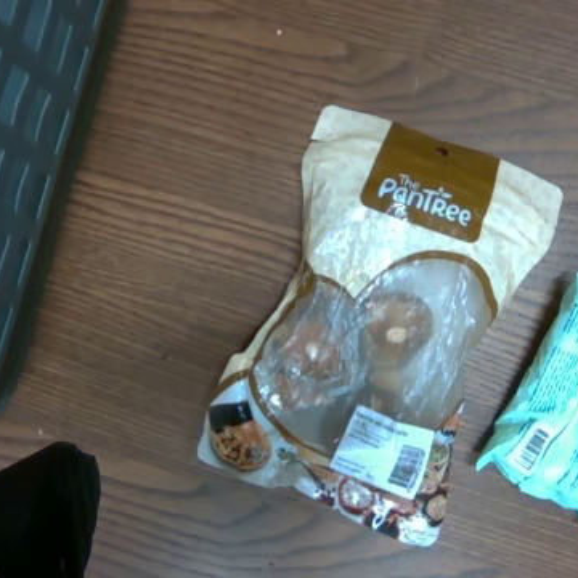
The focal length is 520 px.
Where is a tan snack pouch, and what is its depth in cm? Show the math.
Position in the image: (429, 219)
Opposite edges: (312, 497), (448, 144)
Apparent span = sqrt((448 - 312)^2 + (497 - 144)^2) = 378 px
Actual span: about 21.7 cm
Depth = focal length * actual span / apparent span = 520 * 21.7 / 378 = 29.9 cm
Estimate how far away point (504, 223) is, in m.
0.293
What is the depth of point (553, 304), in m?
0.315
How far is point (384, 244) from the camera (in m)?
0.286
